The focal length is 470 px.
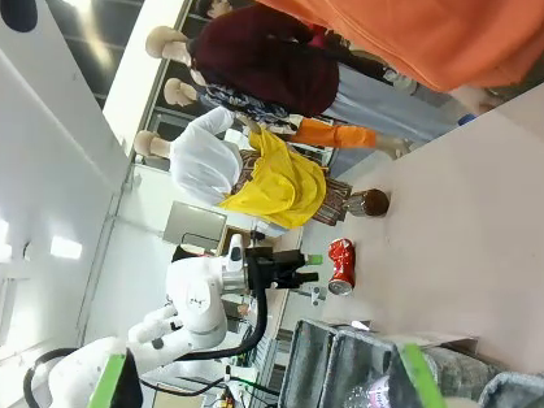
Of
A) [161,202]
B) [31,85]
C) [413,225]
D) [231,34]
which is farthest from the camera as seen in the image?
[161,202]

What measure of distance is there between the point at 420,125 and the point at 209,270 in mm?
1709

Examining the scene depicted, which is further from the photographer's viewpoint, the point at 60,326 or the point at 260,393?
the point at 60,326

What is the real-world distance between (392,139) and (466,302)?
275.7 centimetres

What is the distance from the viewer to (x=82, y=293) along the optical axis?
15.669 ft

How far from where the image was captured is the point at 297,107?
7.027 ft

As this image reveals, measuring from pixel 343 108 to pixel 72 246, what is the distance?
314.0 cm

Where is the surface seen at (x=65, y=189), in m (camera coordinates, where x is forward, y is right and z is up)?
(3.844, -1.806, 0.149)

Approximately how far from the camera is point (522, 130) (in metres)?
0.51

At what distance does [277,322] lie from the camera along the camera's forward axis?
93.82 inches

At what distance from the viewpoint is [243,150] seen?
259.0 cm

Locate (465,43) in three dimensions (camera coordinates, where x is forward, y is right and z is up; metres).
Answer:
(0.527, 0.240, 0.201)

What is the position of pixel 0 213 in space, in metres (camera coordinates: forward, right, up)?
(2.724, -1.776, -0.042)

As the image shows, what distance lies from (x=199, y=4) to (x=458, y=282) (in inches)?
182.92

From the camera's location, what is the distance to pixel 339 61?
215.3cm

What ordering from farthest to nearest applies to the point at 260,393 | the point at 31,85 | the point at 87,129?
1. the point at 87,129
2. the point at 31,85
3. the point at 260,393

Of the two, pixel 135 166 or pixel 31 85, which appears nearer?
pixel 31 85

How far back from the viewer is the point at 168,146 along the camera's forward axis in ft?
8.31

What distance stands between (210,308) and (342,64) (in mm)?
1579

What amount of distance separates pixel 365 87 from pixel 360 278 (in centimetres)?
148.4

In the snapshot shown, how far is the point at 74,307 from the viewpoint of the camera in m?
4.58

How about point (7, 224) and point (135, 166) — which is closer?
point (7, 224)

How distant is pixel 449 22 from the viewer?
50.3cm
